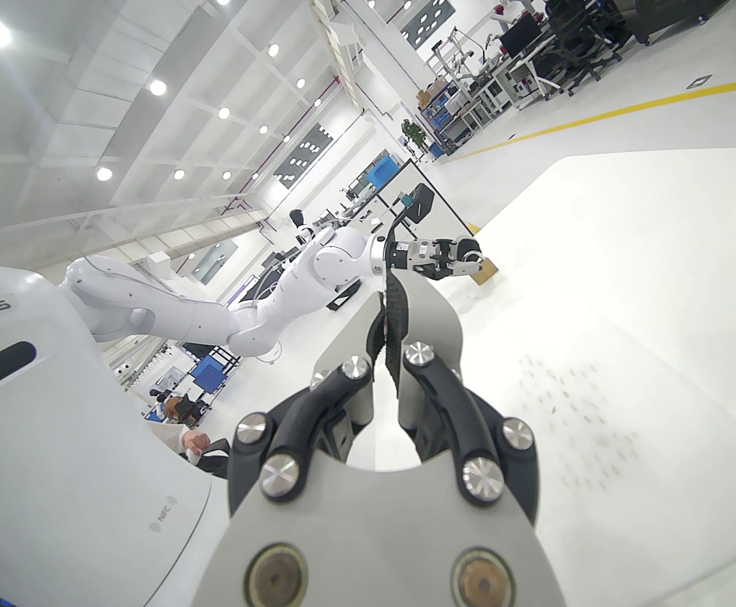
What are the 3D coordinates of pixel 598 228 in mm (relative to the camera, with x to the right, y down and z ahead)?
(307, -83, 363)

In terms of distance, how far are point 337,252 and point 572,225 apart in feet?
1.227

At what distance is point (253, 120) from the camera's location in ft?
17.530

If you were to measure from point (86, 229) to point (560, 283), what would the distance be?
5751 mm

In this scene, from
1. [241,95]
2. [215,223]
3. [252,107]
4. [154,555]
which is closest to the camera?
[154,555]

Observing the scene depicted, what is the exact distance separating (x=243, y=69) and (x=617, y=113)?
16.138 ft

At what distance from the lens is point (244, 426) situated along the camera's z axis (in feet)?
0.231

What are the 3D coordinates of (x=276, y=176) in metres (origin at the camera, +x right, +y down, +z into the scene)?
(-2.258, -2.672, 6.348)

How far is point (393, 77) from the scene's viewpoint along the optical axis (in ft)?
17.657

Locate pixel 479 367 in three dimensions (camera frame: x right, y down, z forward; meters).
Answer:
(0.137, 0.100, 0.349)

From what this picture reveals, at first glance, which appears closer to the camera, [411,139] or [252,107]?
[252,107]

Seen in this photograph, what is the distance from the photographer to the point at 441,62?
562.3 centimetres

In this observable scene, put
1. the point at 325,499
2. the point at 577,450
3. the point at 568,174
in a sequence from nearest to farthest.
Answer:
the point at 325,499, the point at 577,450, the point at 568,174

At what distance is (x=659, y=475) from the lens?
0.158m

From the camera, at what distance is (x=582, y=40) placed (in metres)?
3.149

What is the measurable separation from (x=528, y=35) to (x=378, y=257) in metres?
5.391

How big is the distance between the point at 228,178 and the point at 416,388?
728.1cm

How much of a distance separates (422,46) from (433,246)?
769.1 centimetres

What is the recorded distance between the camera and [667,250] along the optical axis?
26.2cm

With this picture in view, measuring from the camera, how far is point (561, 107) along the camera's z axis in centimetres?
339.3

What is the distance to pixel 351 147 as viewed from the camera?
616.9cm

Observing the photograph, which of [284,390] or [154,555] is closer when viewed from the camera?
[154,555]

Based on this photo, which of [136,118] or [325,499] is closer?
[325,499]
